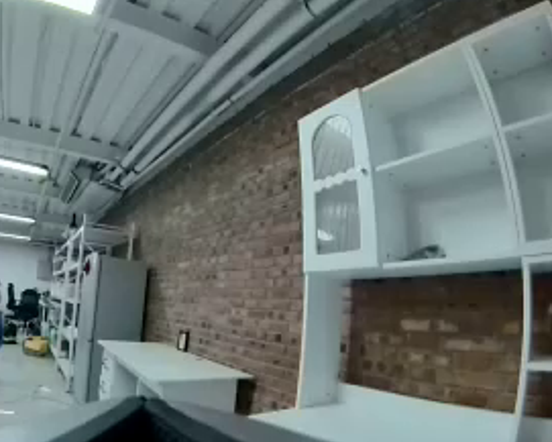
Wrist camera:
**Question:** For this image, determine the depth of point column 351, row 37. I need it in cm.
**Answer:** 168.6 centimetres

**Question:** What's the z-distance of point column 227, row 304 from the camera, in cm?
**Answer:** 199.8 centimetres

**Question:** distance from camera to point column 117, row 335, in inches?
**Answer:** 96.8 inches

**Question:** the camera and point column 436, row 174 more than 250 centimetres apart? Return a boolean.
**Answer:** False

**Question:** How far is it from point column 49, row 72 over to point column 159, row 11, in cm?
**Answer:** 111.9 centimetres

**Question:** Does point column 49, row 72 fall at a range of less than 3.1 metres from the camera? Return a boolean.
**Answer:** True

